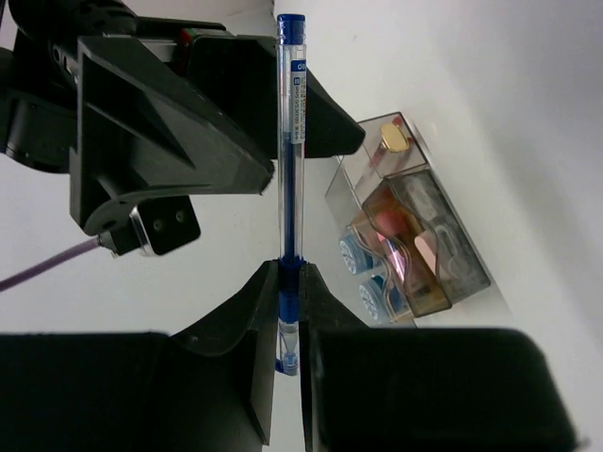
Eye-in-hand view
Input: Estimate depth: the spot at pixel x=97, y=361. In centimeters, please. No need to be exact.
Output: roughly 3 centimeters
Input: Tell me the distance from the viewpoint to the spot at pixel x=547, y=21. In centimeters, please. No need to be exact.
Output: roughly 26 centimeters
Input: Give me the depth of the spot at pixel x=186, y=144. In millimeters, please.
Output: roughly 133 millimeters
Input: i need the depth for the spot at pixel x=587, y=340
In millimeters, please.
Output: roughly 315 millimeters
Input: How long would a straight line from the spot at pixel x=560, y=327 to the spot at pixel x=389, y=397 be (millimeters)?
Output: roughly 392 millimeters
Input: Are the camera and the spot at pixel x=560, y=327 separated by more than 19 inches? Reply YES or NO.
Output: NO
